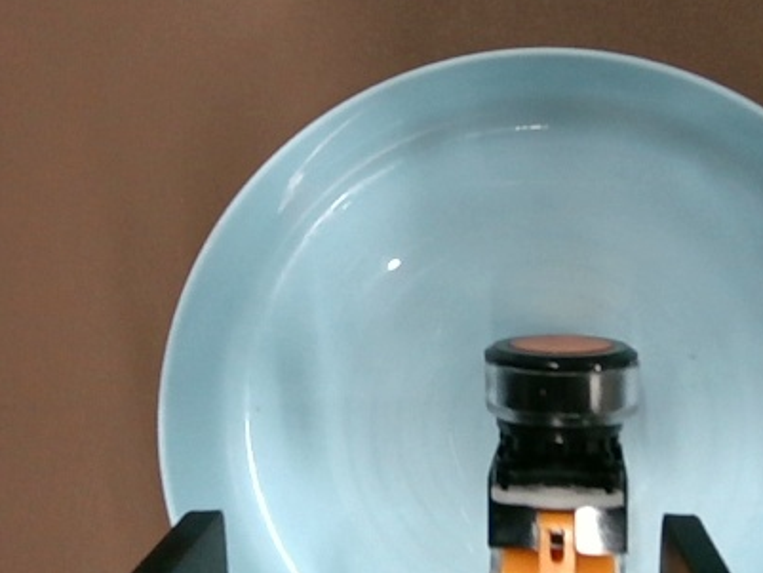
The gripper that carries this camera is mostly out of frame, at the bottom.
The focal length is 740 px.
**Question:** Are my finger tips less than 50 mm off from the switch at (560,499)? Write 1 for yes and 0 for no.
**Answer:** 1

